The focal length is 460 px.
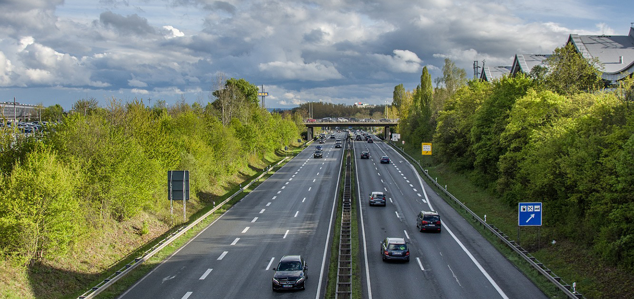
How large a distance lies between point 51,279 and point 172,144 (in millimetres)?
20645

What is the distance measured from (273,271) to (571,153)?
18.9 m

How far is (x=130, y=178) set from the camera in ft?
110

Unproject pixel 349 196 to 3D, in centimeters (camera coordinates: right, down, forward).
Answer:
(354, 513, 5053)

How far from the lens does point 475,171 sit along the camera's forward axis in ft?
188

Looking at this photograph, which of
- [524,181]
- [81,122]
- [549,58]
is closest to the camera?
[81,122]

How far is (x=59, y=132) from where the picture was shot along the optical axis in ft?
100

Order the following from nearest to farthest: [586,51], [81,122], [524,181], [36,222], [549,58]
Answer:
[36,222], [81,122], [524,181], [549,58], [586,51]

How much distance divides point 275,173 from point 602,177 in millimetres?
54385

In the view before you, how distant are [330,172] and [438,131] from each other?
18246mm

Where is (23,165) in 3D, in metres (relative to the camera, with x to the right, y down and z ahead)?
(-15.85, 0.88, 24.97)

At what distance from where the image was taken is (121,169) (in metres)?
32.3

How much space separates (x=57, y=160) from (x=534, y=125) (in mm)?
36724

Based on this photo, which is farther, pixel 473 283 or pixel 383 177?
pixel 383 177

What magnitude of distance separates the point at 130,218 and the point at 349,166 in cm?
4526

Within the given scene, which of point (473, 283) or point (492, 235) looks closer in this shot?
point (473, 283)

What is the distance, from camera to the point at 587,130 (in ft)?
96.9

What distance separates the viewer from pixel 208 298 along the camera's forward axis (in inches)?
868

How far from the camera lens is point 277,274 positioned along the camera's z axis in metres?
23.2

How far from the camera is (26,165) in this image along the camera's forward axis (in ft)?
78.9

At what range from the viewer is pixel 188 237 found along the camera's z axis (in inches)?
1361

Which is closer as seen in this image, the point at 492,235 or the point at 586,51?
the point at 492,235

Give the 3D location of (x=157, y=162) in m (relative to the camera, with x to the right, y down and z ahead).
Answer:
(-12.81, 1.08, 37.25)
